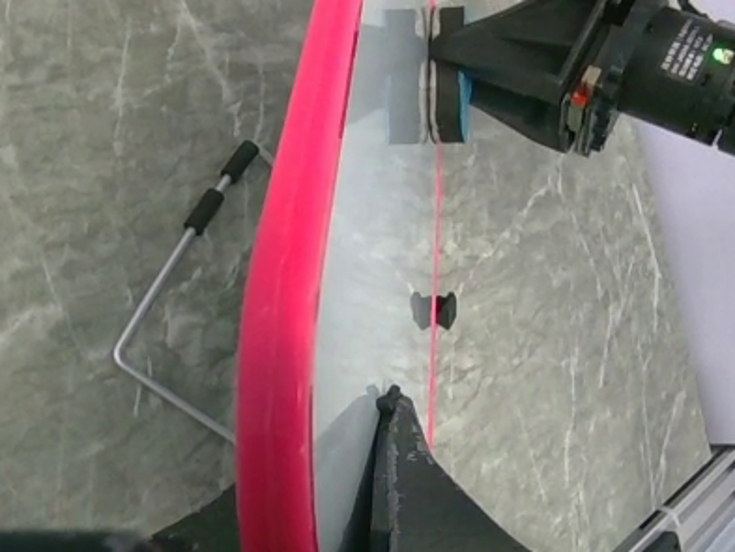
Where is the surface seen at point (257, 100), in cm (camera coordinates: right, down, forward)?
(-6.6, -10.4, 44.6)

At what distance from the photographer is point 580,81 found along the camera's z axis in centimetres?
36.1

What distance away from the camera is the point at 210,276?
1.328 ft

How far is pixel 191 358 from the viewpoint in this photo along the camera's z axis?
1.273ft

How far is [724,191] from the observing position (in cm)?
78.1

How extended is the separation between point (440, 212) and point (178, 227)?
213 millimetres

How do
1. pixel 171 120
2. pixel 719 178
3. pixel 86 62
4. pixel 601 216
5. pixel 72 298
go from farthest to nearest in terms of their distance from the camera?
pixel 719 178 → pixel 601 216 → pixel 171 120 → pixel 86 62 → pixel 72 298

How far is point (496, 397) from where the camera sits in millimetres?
550

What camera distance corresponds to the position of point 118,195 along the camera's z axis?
14.85 inches

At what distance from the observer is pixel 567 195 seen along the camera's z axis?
2.173 ft

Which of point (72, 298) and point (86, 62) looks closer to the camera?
point (72, 298)

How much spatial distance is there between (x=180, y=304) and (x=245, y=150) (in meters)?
0.102

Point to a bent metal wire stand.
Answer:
[202,212]

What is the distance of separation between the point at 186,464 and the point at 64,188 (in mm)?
150

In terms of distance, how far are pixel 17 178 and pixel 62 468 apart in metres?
0.136

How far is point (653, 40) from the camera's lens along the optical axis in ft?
1.195

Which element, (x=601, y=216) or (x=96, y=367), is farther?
(x=601, y=216)

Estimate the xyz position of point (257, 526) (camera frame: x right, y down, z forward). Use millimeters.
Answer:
(-10, 23, 65)
